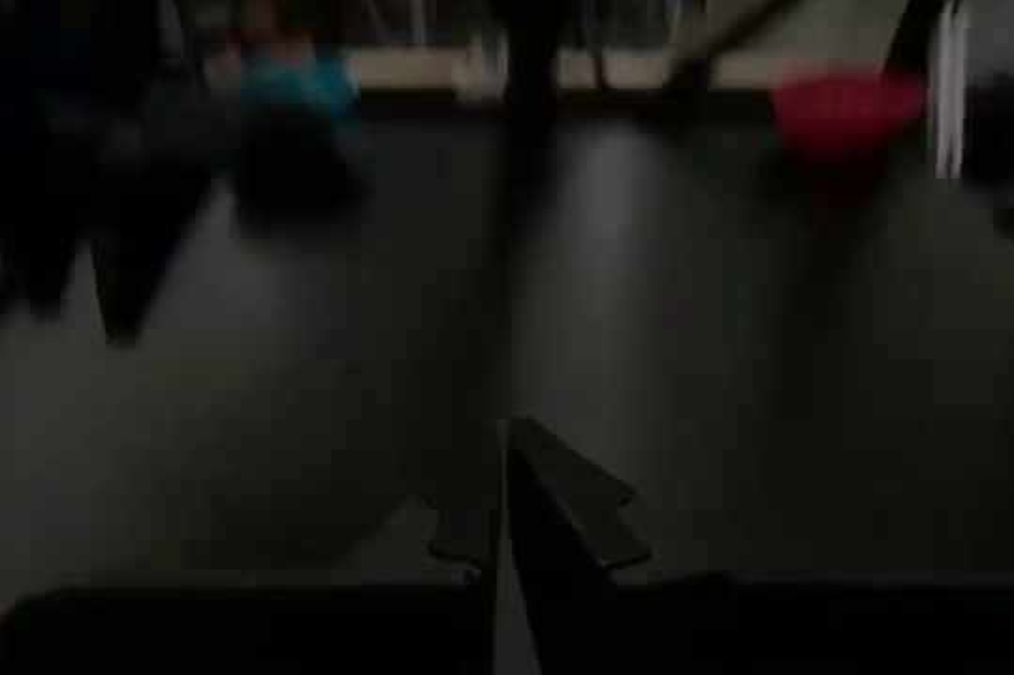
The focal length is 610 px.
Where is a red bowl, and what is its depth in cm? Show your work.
Pixel: (841, 111)
Opposite edges: (777, 123), (923, 107)
Apparent size = sqrt((923 - 777)^2 + (123 - 107)^2) = 147 px
Real size: about 12.4 cm
Depth = focal length * real size / apparent size = 610 * 12.4 / 147 = 51.5 cm
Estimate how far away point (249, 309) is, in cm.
40.5
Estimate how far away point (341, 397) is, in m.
0.340
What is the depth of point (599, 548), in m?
0.062
